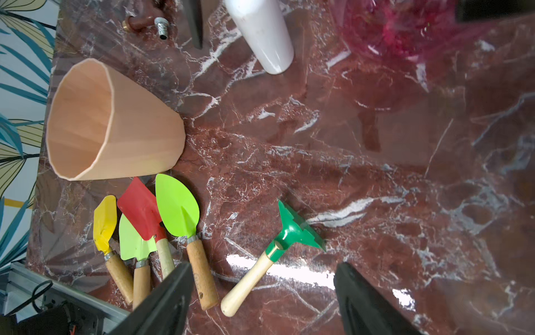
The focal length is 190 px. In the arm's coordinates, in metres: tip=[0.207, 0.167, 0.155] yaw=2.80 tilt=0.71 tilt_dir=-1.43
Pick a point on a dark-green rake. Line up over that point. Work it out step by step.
Dark-green rake: at (292, 232)
Spot straight below the gripper: (306, 230)
Gap right in the image ≈ -0.017 m
Gap up in the image ≈ -0.004 m
Image right, in the arm's axes = (cos(yaw), sin(yaw)) = (cos(2.80), sin(2.80)) = (-0.942, 0.335)
Image up, in the arm's axes = (-sin(yaw), cos(yaw)) = (-0.335, -0.942)
Move = gap right * image right + gap up * image up = -0.017 * (-0.942, 0.335) + (-0.004) * (-0.335, -0.942) = (0.017, -0.002) m
New position = tip + move = (0.207, 0.167) + (0.017, -0.002) = (0.224, 0.165) m
Length of the move = sqrt(0.017^2 + (-0.002)^2) = 0.017 m
Lined up already (within 0.02 m)? 0.017 < 0.02, so yes
